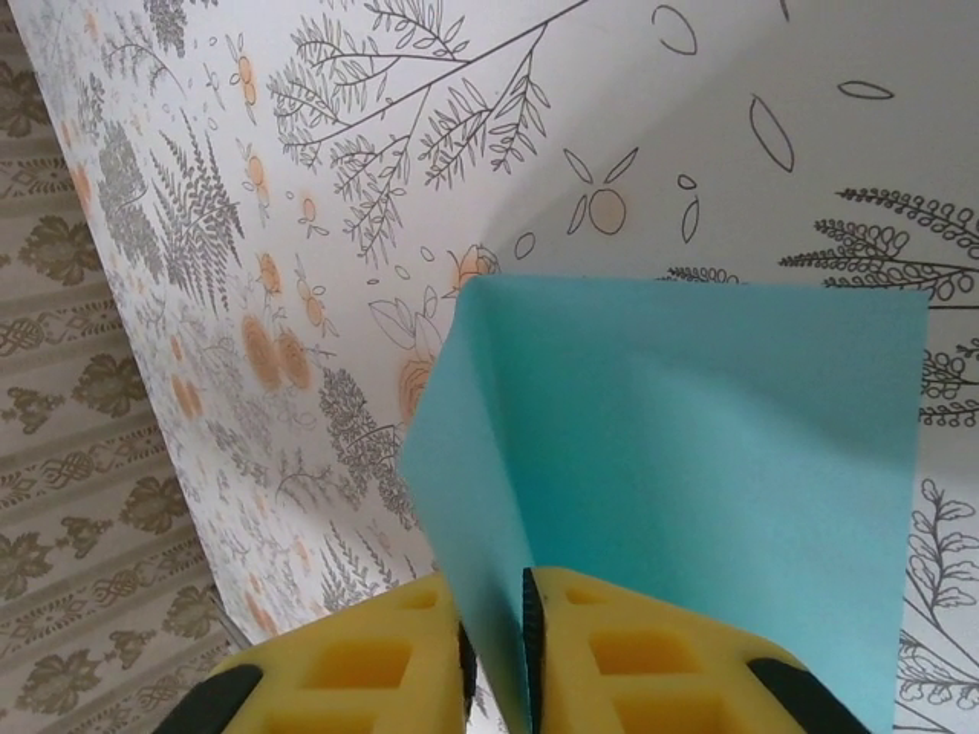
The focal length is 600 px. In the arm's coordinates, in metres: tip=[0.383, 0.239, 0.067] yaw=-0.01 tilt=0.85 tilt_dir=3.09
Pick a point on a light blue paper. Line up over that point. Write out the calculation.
Light blue paper: at (701, 447)
Spot straight below the gripper: (678, 472)
Gap right in the image ≈ 0.004 m
Gap up in the image ≈ 0.008 m
Image right, in the arm's axes = (cos(yaw), sin(yaw)) = (cos(-0.01), sin(-0.01)) = (1.000, -0.010)
Image up, in the arm's axes = (-sin(yaw), cos(yaw)) = (0.010, 1.000)
Move = gap right × image right + gap up × image up = 0.004 × (1.000, -0.010) + 0.008 × (0.010, 1.000) = (0.004, 0.008) m
Target = tip + move = (0.383, 0.239) + (0.004, 0.008) = (0.387, 0.247) m
Distance to move = √(0.004² + 0.008²) = 0.009 m
Lined up before moving (within 0.02 m)? 0.009 < 0.02, so yes
